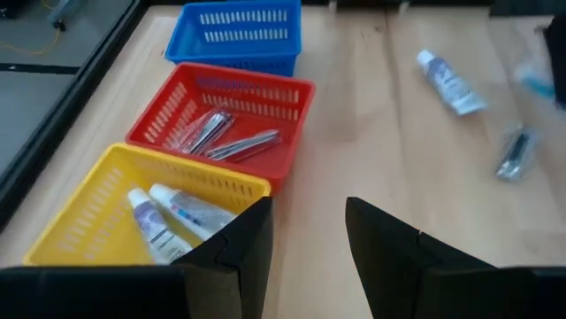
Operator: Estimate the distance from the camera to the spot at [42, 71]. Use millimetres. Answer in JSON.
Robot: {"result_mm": 1740}
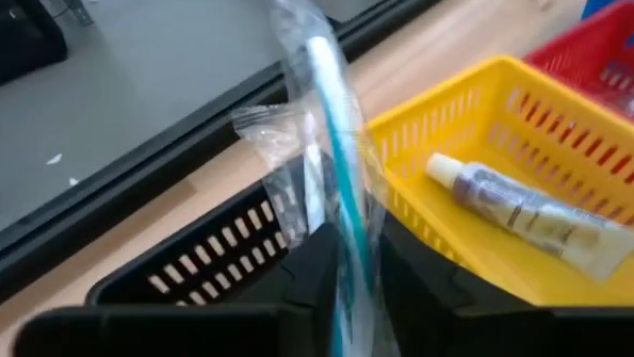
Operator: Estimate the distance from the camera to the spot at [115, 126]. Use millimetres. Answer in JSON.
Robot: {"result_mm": 1503}
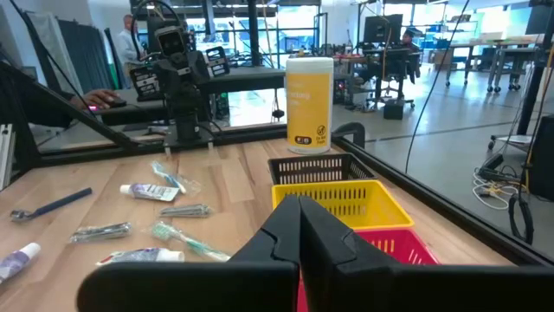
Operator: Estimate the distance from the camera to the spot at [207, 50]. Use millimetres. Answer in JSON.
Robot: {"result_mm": 561}
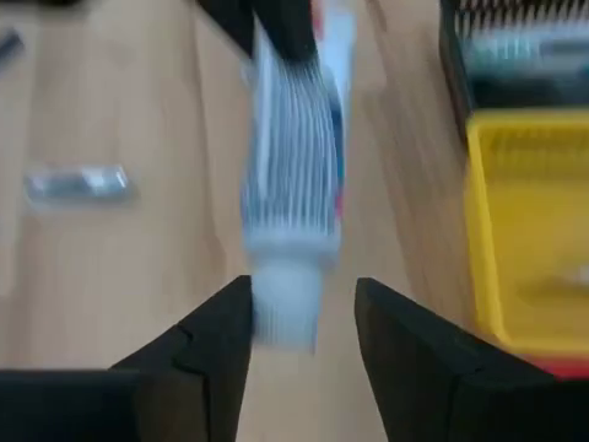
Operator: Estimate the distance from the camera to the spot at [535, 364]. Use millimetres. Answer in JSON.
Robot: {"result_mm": 166}
